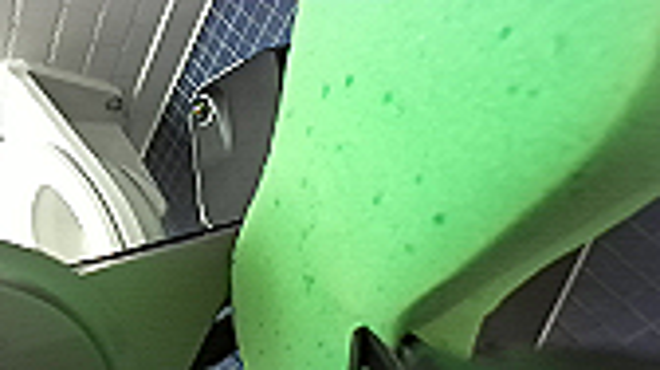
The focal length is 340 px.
- What's the z-distance of the spot at pixel x=221, y=273 from the camera (centimeters)?
- That's 19.5 cm.
- The spot at pixel x=143, y=257 is how far from the spot at pixel x=29, y=112 (centimeters)?
- Looks like 79.6 cm.
- I want to know how far the spot at pixel x=190, y=332 is from the camera. In centimeters, please.
- Approximately 17.2 cm.
- Can you tell me whether the spot at pixel x=143, y=257 or the spot at pixel x=202, y=72 is closer to the camera?
- The spot at pixel x=143, y=257, by the look of it.
- The spot at pixel x=29, y=112 and the spot at pixel x=88, y=305: which is further from the camera?
- Looks like the spot at pixel x=29, y=112.
- What is the distance between the camera and the spot at pixel x=100, y=64 (centimeters)?
- About 91.3 cm from the camera.
